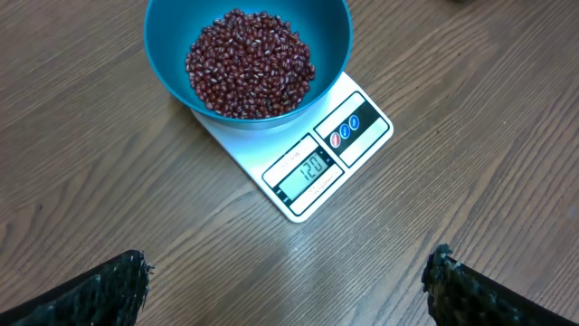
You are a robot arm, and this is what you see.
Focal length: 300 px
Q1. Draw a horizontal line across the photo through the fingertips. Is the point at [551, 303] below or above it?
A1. Below

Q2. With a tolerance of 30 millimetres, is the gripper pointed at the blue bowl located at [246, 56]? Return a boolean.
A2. False

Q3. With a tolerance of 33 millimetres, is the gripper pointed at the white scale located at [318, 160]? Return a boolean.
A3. False

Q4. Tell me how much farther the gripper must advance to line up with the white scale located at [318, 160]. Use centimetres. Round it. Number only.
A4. 20

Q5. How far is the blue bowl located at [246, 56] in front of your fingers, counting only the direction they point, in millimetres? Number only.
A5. 224

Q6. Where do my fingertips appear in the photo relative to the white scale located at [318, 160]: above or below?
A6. Below

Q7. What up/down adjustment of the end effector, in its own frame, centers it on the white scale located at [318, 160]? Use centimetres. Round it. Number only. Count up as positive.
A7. -6

